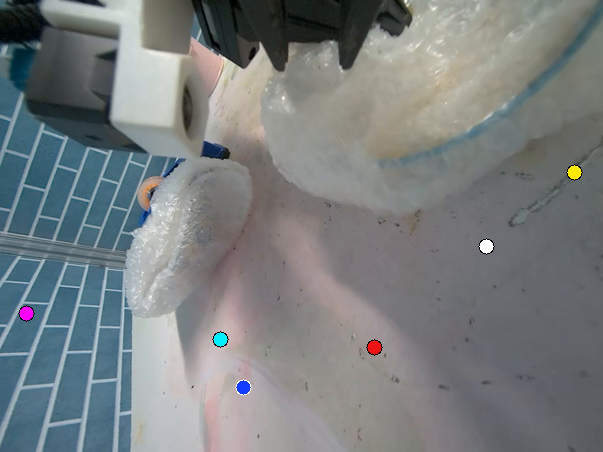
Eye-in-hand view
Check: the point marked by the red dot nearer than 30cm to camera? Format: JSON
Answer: {"value": true}
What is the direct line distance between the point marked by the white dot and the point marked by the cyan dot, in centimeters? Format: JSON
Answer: {"value_cm": 24.1}
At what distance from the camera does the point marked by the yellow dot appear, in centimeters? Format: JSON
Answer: {"value_cm": 9.1}
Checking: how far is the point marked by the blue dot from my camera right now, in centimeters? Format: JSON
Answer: {"value_cm": 21.2}
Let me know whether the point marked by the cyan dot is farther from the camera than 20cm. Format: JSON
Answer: {"value": true}
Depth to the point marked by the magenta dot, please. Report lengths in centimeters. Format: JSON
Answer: {"value_cm": 50.0}
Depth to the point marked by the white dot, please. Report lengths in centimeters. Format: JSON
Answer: {"value_cm": 10.8}
